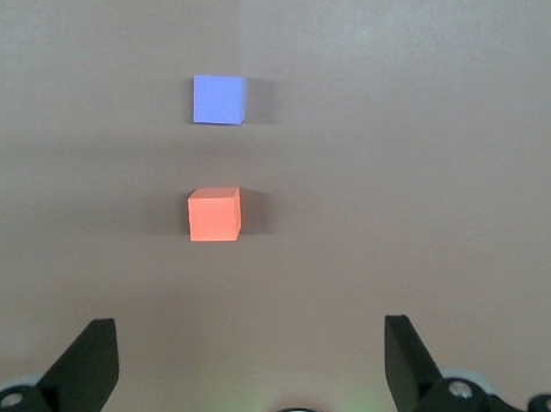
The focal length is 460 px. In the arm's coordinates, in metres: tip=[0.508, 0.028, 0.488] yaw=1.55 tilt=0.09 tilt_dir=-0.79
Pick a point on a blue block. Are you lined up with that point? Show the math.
Blue block: at (220, 93)
Going straight down, the gripper lands at: (291, 139)
Gap right in the image: about -0.087 m
Gap up in the image: about 0.068 m
Image right, in the arm's axes = (cos(yaw), sin(yaw)) = (cos(1.55), sin(1.55)) = (0.021, 1.000)
Image up, in the arm's axes = (-sin(yaw), cos(yaw)) = (-1.000, 0.021)
Move = gap right * image right + gap up * image up = -0.087 * (0.021, 1.000) + 0.068 * (-1.000, 0.021) = (-0.070, -0.086) m
Target = tip + move = (0.508, 0.028) + (-0.070, -0.086) = (0.438, -0.058) m
Distance to move = sqrt((-0.070)^2 + (-0.086)^2) = 0.111 m
Lined up (within 0.02 m)? 0.111 >= 0.02, so no
